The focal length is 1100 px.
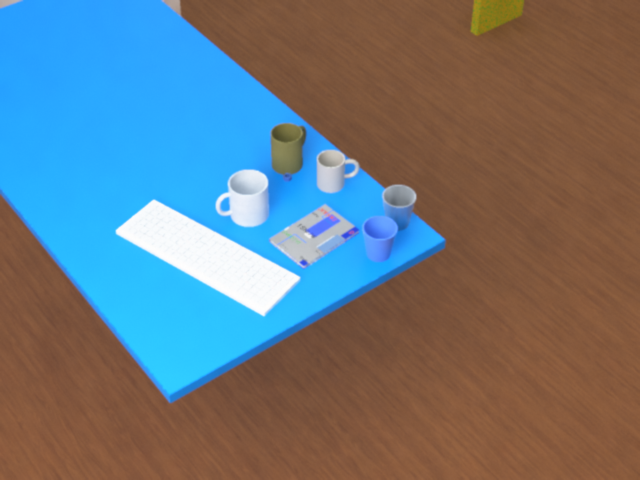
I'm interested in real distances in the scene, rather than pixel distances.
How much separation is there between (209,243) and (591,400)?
1370mm

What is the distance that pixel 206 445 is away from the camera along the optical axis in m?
3.140

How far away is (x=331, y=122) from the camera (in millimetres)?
4185

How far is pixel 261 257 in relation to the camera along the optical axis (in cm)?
248.6

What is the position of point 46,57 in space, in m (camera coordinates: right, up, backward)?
(-0.759, 0.507, -3.058)

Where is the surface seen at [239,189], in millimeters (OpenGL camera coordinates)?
(-190, 119, -2604)

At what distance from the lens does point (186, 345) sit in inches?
91.37

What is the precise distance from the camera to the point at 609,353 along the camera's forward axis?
3.382m

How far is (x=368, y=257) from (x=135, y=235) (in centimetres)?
53.7

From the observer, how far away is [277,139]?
2.713m

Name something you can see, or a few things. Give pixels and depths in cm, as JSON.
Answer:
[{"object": "keyboard", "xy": [209, 257], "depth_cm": 248.2}]

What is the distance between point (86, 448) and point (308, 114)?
1649mm

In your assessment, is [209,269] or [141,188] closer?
[209,269]

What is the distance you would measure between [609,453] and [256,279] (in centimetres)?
128.9

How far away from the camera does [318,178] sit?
265.3 centimetres

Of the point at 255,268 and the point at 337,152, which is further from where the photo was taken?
the point at 337,152

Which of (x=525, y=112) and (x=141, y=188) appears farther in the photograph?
(x=525, y=112)

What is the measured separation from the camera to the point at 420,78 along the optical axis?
14.383ft
